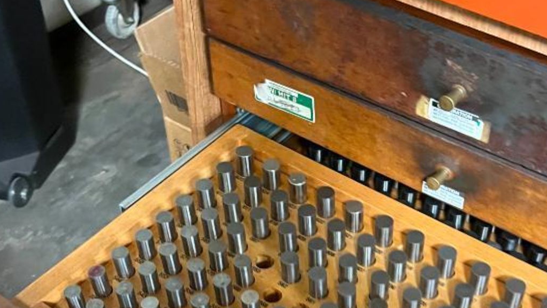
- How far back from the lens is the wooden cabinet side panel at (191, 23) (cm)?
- 101.7 cm
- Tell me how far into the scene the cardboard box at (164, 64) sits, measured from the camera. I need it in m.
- 1.465 m
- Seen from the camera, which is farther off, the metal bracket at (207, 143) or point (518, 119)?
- the metal bracket at (207, 143)
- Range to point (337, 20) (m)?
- 0.911 m
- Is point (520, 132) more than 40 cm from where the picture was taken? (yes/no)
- yes
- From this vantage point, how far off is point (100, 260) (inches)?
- 36.9 in
